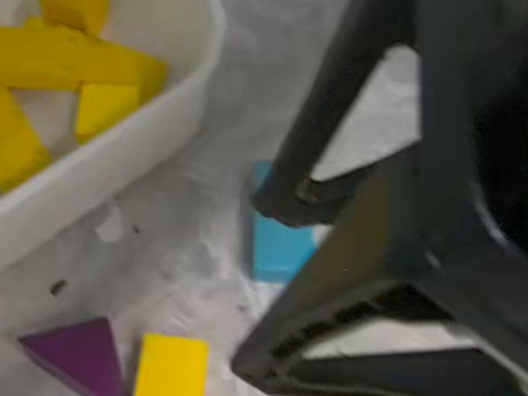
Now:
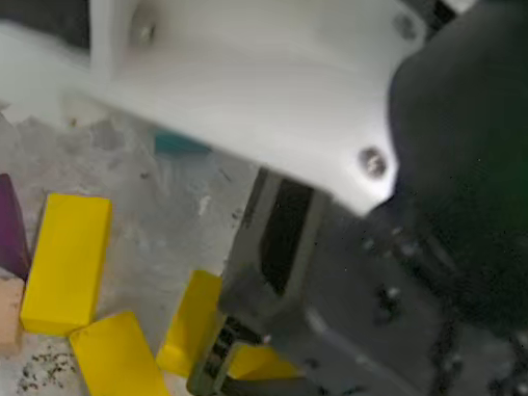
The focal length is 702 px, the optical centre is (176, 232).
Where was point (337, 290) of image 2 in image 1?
moved
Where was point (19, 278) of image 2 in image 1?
out of view
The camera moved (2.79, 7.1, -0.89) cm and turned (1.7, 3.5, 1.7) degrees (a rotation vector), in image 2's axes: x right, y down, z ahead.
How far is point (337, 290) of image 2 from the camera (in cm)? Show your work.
In image 1: it moved, so can't triangulate
Estimated depth ≈ 11.8 cm
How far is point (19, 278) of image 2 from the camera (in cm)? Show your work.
In image 1: out of view, so can't triangulate
Estimated depth ≈ 30.9 cm
